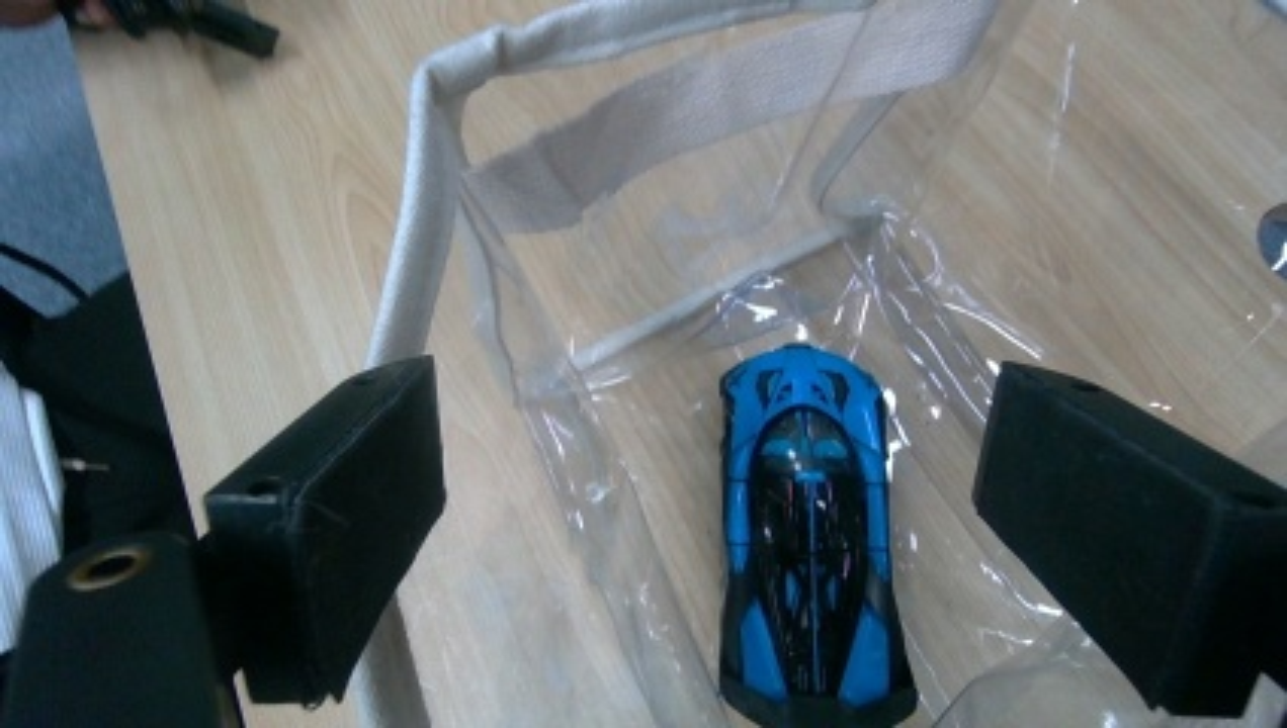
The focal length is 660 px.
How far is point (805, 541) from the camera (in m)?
0.247
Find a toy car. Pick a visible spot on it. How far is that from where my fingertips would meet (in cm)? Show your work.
Where the fingertips would meet: at (694, 402), depth ≈ 11.2 cm
Toy car: at (814, 671), depth ≈ 23.3 cm
Forward = object depth − fingertip depth = 23.3 − 11.2 = 12.1 cm
Right of the fingertips ≈ 5.2 cm
Down from the fingertips ≈ 10.3 cm
Distance = √(forward² + right² + down²) = √(12.1² + 5.2² + 10.3²) = 16.7 cm
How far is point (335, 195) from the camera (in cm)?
36.0
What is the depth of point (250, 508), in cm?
6.1
